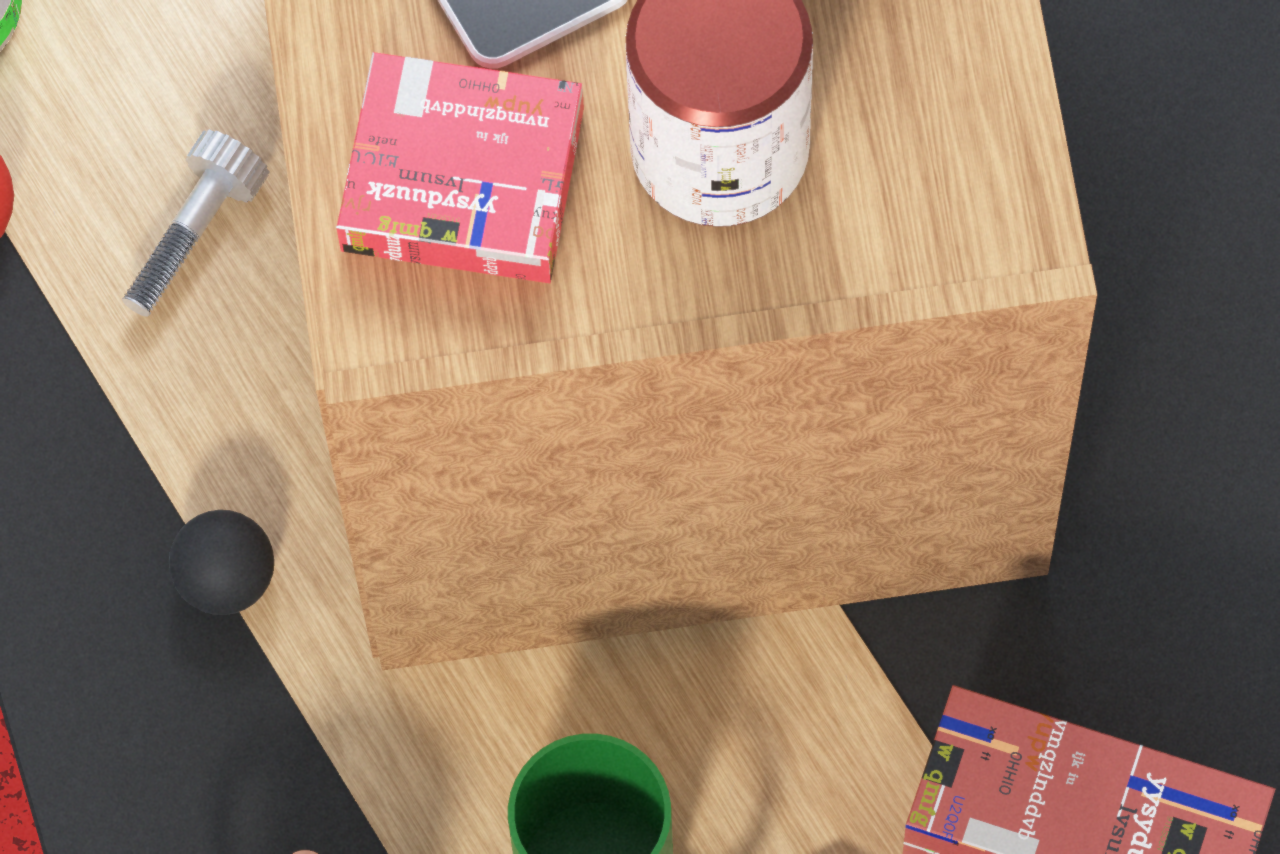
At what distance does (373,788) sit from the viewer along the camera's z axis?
2.419m

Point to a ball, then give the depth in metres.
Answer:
(221, 562), 2.408 metres

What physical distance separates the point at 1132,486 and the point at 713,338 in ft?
1.354

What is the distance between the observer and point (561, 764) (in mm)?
2342

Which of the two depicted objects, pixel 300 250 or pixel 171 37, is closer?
pixel 300 250

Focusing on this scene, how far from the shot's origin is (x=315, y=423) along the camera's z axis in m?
2.483

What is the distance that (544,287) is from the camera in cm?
212.4

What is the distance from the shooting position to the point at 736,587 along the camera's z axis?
2401 mm

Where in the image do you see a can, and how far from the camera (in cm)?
[719, 104], 203.1 cm

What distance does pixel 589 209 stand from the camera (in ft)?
7.007

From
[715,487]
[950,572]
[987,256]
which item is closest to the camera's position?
[987,256]

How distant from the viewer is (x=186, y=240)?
8.174 feet

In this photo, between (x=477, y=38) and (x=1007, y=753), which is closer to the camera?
(x=477, y=38)

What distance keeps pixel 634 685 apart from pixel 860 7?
41.1 cm

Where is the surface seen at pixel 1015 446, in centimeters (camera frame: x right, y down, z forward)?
(16.5, 0.9, 227.6)

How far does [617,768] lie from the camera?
7.712 feet

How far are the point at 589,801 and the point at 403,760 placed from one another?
0.090m

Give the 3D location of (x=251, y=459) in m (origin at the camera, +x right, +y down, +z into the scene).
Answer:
(-0.186, 0.016, 2.477)

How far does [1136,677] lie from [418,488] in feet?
1.326
